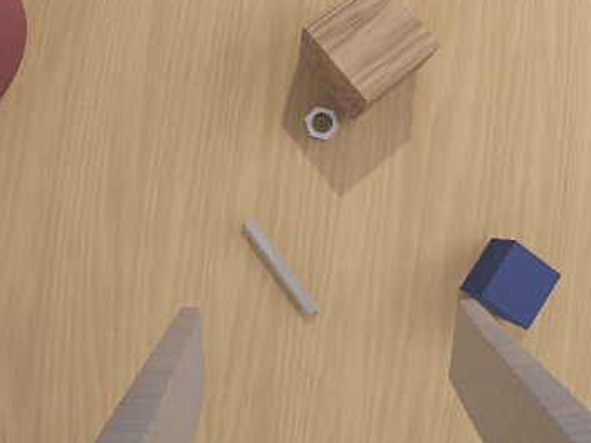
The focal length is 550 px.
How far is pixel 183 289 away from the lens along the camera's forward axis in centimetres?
23.4

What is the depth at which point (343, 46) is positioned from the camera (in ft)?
0.65

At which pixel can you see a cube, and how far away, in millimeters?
[511, 282], 211 millimeters

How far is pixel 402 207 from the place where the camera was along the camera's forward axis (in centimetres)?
23.7

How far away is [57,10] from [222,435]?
8.34 inches

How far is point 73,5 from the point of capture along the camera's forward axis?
232 millimetres

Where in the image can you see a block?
(365,46)

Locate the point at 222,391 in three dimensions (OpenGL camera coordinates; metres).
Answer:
(-0.032, -0.076, -0.235)

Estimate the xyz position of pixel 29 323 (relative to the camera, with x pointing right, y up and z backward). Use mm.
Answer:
(-122, -49, -232)

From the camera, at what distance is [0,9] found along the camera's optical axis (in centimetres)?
20.3

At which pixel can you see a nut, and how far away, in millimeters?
(326, 114), 231 millimeters

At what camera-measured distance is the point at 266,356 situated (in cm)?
23.5

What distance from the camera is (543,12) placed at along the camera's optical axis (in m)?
0.24

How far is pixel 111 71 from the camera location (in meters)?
0.23
